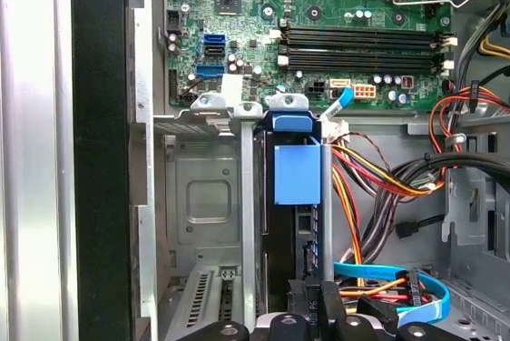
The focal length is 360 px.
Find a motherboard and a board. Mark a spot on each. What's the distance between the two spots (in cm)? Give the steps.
Motherboard: at (273, 15), depth: about 29.6 cm
Board: at (257, 4), depth: about 29.5 cm
Offset in the image plane: about 1.6 cm
Depth offset = 29.6 - 29.5 = 0.1 cm
Straight-line distance = sqrt(offset in the image plane^2 + depth offset^2) = sqrt(1.6^2 + 0.1^2) = 1.6 cm
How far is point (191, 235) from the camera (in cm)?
30.3
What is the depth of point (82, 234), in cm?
13.1
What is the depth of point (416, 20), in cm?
31.4
